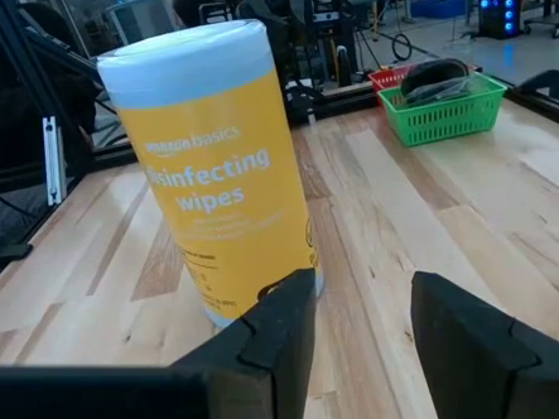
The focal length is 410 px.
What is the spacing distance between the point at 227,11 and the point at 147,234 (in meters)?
0.298

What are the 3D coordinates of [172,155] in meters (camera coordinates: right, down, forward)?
(-0.062, -0.031, 0.248)

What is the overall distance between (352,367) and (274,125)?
0.171 m

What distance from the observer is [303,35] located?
51.2 cm

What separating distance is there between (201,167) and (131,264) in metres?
0.255

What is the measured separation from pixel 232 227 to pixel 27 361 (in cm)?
23.5

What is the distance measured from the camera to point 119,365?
33.4 cm

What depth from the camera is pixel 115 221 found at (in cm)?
56.8

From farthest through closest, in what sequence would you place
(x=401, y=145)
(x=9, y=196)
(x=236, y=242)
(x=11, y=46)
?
1. (x=9, y=196)
2. (x=11, y=46)
3. (x=401, y=145)
4. (x=236, y=242)

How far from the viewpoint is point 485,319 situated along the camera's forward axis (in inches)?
2.78

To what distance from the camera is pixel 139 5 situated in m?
3.460

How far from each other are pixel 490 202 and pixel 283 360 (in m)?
0.394

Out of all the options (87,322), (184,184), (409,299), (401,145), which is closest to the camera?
(184,184)

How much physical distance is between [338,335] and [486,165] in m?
0.295

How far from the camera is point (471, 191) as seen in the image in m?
0.422

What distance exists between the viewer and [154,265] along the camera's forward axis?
0.451 metres

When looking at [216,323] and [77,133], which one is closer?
[216,323]

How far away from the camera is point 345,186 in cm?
50.2

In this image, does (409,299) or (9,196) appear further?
(9,196)

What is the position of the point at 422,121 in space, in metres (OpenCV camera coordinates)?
(0.191, -0.117, 0.529)

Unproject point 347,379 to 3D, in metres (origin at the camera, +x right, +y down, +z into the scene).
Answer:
(0.046, 0.113, 0.268)

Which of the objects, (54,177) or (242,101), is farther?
(54,177)

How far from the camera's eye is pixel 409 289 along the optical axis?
323mm
